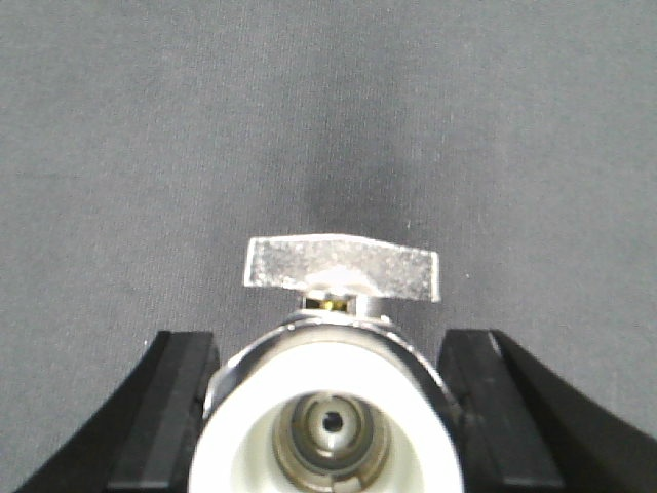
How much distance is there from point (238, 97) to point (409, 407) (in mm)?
286

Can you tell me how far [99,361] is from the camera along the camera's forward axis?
11.89 inches

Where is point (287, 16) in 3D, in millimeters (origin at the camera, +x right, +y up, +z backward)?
(-27, 146, -349)

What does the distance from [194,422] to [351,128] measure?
266 millimetres

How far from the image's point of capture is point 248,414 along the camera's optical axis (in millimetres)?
88

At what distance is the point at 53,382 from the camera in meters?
0.30

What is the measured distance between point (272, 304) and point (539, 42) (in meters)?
0.25

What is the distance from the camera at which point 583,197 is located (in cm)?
32.6

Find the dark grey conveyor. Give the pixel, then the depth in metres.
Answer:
(154, 133), 0.330 metres

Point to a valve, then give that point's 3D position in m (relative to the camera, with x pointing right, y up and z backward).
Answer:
(329,410), at (0.000, -0.042, -0.118)

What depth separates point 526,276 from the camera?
314 mm

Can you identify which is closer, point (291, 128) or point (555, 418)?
point (555, 418)

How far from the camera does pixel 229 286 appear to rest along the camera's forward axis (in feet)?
1.02

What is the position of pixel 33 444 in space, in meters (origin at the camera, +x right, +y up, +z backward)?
(-0.168, -0.122, -0.292)

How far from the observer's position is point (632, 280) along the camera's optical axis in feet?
1.03

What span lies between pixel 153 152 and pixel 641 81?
32.7cm

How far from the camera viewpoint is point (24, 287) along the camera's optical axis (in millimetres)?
309

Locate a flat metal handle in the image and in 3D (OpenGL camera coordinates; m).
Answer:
(341, 269), at (0.003, -0.009, -0.119)

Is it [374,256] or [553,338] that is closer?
[374,256]

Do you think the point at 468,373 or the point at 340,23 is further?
the point at 340,23
